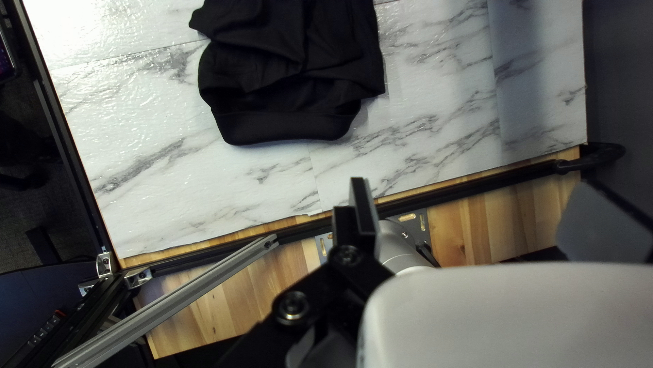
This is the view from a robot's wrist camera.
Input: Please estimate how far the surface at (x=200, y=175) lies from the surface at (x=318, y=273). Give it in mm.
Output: approx. 447 mm
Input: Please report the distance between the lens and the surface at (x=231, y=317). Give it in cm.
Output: approx. 57.2 cm
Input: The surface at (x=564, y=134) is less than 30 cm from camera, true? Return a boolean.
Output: false
